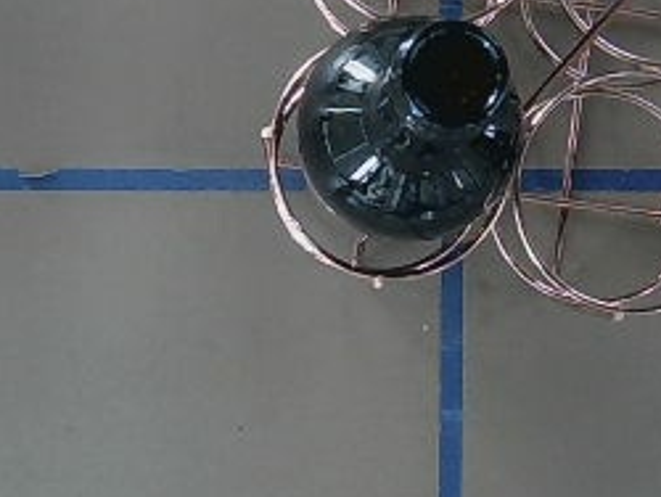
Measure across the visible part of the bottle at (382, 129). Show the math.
Real span ≈ 6.9 cm
Edges: (297, 129), (519, 129)
Apparent span = 519 − 297 = 222 px
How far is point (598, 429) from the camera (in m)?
0.540
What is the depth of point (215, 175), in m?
0.536
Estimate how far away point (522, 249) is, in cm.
53.8
